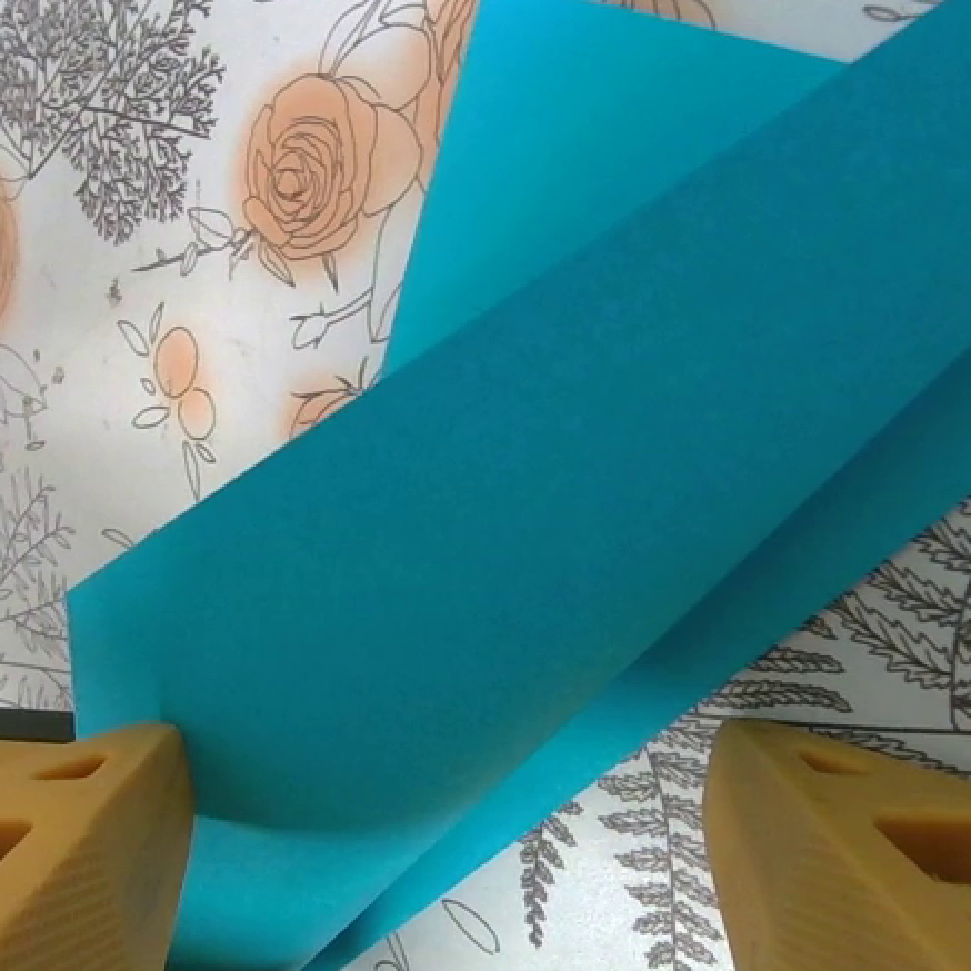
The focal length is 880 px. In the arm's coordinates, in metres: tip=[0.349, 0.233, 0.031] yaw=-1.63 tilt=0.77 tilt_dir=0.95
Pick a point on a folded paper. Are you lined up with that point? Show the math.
Folded paper: at (667, 518)
Going straight down, the gripper lands at: (452, 766)
Error right in the image ≈ 0.025 m
Error up in the image ≈ 0.030 m
Image right, in the arm's axes = (cos(yaw), sin(yaw)) = (cos(-1.63), sin(-1.63)) = (-0.059, -0.998)
Image up, in the arm's axes = (-sin(yaw), cos(yaw)) = (0.998, -0.059)
Move = error right · image right + error up · image up = 0.025 · (-0.059, -0.998) + 0.030 · (0.998, -0.059) = (0.028, -0.027) m
Goal = tip + move = (0.349, 0.233) + (0.028, -0.027) = (0.377, 0.206) m
Distance to move = √(0.028² + (-0.027)²) = 0.039 m
Lined up (within 0.02 m)? 0.039 ≥ 0.02, so no
